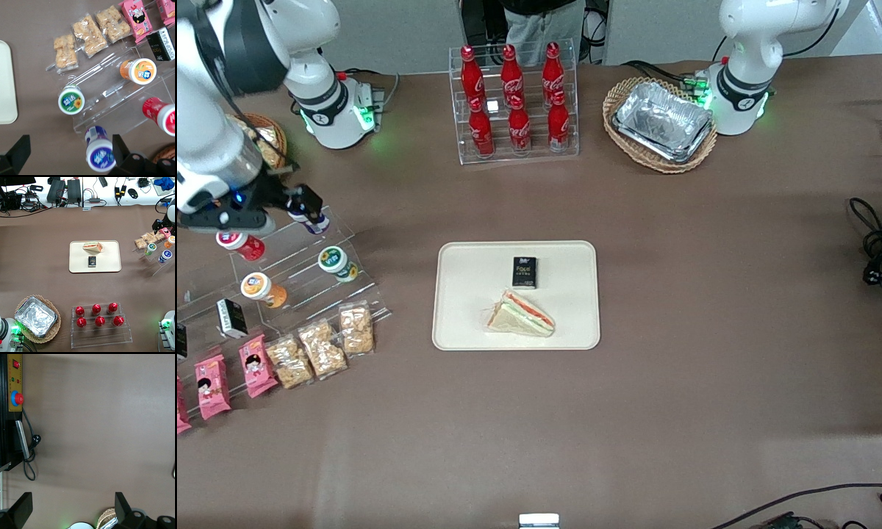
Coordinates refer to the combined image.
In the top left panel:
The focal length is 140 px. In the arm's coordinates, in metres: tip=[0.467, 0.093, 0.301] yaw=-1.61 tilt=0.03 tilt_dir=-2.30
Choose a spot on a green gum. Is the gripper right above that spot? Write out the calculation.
Green gum: pixel (71, 102)
Where the gripper would land: (75, 103)
Error right in the picture ≈ -0.009 m
Error up in the picture ≈ 0.003 m
Picture right, in the arm's axes = (cos(yaw), sin(yaw)) = (cos(-1.61), sin(-1.61)) = (-0.039, -0.999)
Picture up, in the arm's axes = (-sin(yaw), cos(yaw)) = (0.999, -0.039)
Move = error right · picture right + error up · picture up = -0.009 · (-0.039, -0.999) + 0.003 · (0.999, -0.039) = (0.003, 0.009) m
Target = tip + move = (0.467, 0.093) + (0.003, 0.009) = (0.470, 0.102) m
Distance to move = √(0.003² + 0.009²) = 0.009 m
Lined up (within 0.02 m)? 0.009 < 0.02, so yes
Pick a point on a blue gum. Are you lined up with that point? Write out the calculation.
Blue gum: pixel (100, 153)
Where the gripper would land: (75, 103)
Error right in the picture ≈ 0.042 m
Error up in the picture ≈ -0.075 m
Picture right, in the arm's axes = (cos(yaw), sin(yaw)) = (cos(-1.61), sin(-1.61)) = (-0.039, -0.999)
Picture up, in the arm's axes = (-sin(yaw), cos(yaw)) = (0.999, -0.039)
Move = error right · picture right + error up · picture up = 0.042 · (-0.039, -0.999) + (-0.075) · (0.999, -0.039) = (-0.077, -0.039) m
Target = tip + move = (0.467, 0.093) + (-0.077, -0.039) = (0.390, 0.054) m
Distance to move = √((-0.077)² + (-0.039)²) = 0.086 m
Lined up (within 0.02 m)? 0.086 ≥ 0.02, so no
